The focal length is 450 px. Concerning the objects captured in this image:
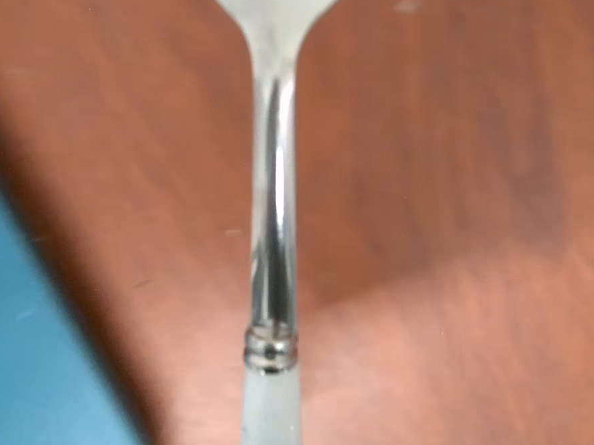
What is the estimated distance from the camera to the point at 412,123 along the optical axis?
12.1 cm

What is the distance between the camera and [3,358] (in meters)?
0.139

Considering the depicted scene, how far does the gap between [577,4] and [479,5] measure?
2.2cm

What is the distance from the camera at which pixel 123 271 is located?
0.134 m

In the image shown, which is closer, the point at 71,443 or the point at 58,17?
the point at 58,17

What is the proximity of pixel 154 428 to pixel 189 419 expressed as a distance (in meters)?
0.013

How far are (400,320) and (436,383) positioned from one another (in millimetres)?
23

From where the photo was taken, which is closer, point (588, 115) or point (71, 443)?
point (588, 115)

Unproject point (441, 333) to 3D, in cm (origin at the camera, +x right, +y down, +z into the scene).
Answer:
(4.2, 3.1, 13.3)

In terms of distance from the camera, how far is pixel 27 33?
4.84 inches

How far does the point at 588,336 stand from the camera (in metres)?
0.132

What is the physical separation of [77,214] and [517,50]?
12.5 cm

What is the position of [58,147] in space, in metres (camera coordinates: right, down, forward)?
(-0.069, -0.020, 0.128)

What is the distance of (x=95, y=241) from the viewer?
133 mm

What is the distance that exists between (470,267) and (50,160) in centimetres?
12.3

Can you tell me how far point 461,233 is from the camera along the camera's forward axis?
12.7 cm

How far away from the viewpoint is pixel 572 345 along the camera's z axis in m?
0.132

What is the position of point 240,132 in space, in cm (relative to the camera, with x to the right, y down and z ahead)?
(-1.6, -2.2, 12.4)

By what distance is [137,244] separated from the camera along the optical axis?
0.132 meters

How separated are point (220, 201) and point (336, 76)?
4.4cm
